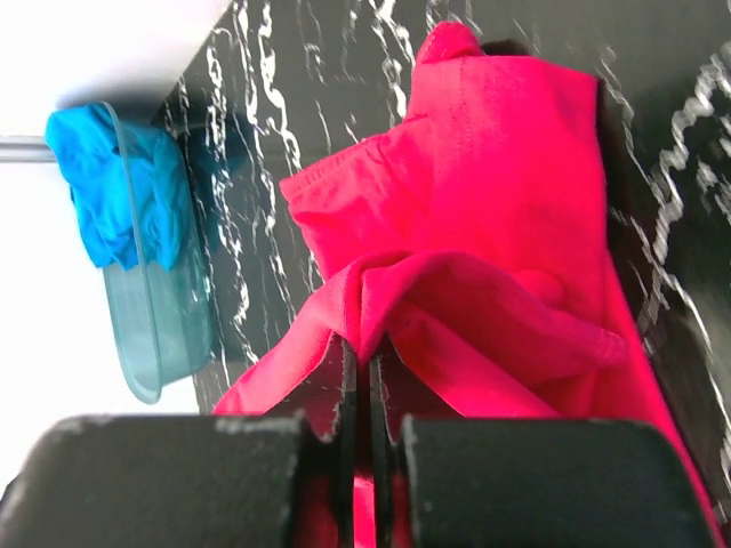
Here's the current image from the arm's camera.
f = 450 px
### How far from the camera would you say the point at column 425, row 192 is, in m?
The camera is 0.222 meters from the point at column 425, row 192.

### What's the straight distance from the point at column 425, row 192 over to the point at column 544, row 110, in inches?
Roughly 2.6 inches.

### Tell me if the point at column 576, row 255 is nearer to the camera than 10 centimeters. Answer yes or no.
No

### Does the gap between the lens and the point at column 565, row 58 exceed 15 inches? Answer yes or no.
No

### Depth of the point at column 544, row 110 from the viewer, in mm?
Around 174 millimeters.

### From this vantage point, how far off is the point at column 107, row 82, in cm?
Close to 49.3 centimeters.

